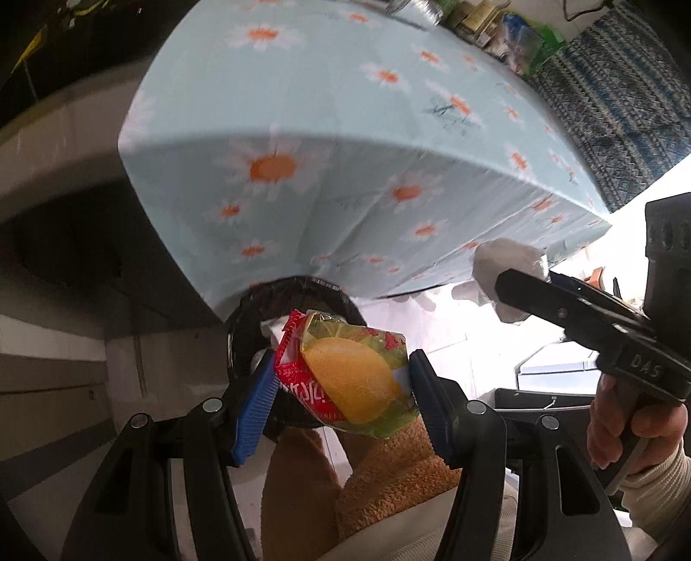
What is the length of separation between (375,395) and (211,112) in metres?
0.146

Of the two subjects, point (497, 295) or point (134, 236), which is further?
point (134, 236)

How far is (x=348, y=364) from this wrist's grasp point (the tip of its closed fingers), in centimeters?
2.4

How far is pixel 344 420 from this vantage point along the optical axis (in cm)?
10.0

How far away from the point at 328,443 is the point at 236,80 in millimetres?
972

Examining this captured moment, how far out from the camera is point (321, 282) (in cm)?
42.6

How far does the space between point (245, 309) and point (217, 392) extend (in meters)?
0.562

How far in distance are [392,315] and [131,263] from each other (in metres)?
0.989

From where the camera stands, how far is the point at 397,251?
13.12 inches

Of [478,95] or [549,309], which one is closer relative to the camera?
[549,309]

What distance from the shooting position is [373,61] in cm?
15.1

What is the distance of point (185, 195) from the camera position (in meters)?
0.127

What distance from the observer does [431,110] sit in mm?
153

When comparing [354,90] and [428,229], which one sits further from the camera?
[428,229]

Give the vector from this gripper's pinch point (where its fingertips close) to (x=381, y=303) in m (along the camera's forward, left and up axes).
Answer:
(0.962, -0.144, -0.025)

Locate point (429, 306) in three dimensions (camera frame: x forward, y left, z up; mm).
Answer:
(1172, -374, -82)

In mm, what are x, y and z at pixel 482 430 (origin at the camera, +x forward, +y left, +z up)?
(61, -38, -40)

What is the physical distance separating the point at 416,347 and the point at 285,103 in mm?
1100

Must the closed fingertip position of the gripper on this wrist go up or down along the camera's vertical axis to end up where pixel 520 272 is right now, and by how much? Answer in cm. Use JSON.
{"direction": "up", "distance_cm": 4.3}

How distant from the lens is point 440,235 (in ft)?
0.986

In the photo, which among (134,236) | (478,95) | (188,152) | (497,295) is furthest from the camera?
(478,95)

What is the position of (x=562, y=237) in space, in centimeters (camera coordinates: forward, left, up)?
(45.0, -48.8, 11.4)

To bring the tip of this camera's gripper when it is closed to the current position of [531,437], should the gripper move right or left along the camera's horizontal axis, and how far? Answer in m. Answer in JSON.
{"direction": "right", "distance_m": 0.057}

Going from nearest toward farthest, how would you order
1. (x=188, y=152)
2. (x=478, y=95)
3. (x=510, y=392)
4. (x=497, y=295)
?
(x=188, y=152) → (x=497, y=295) → (x=478, y=95) → (x=510, y=392)

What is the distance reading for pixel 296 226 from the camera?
0.712ft

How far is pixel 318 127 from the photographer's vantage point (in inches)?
4.43

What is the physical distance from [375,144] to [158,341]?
919 millimetres
